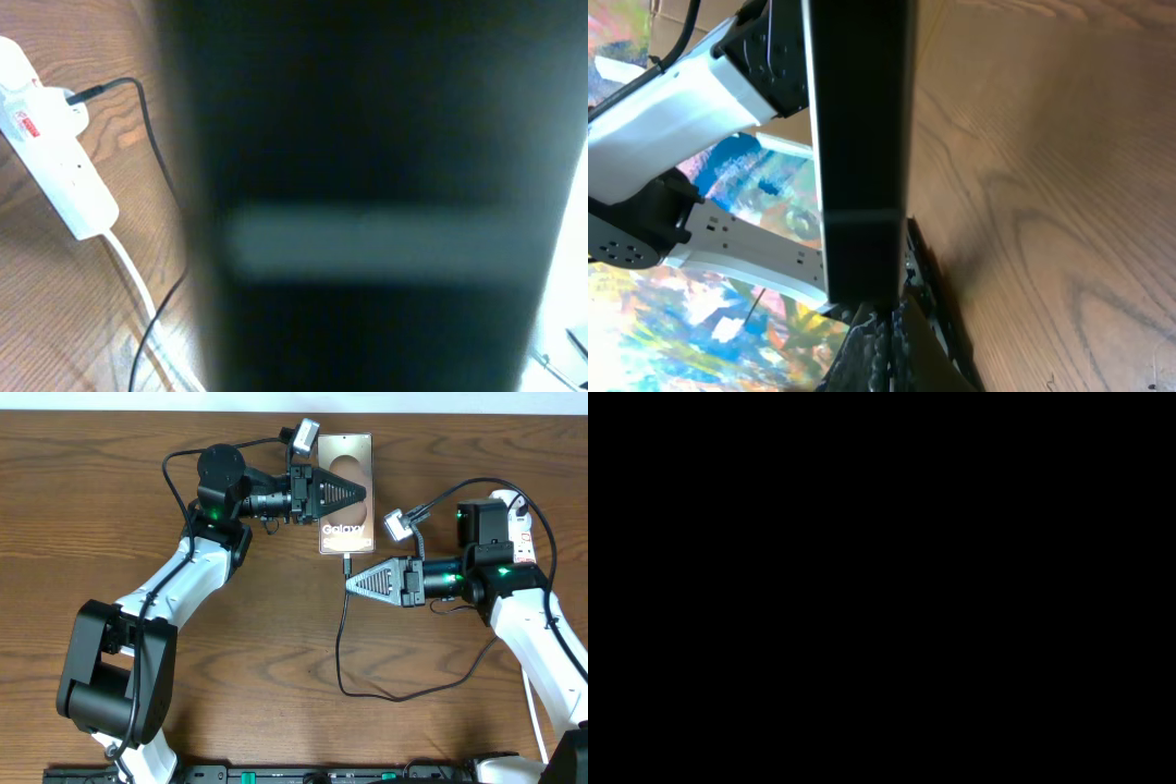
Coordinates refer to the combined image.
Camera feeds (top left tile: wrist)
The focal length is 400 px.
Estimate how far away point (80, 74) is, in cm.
51.5
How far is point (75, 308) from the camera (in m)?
0.393
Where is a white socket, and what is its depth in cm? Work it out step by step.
Position in the image: (60, 170)
Edges: (14, 149), (80, 103)
Apparent size = sqrt((80 - 14)^2 + (149 - 103)^2) = 80 px
Physical size ≈ 7.4 cm
Depth = focal length * physical size / apparent size = 400 * 7.4 / 80 = 37.0 cm
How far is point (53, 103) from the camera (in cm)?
37.1
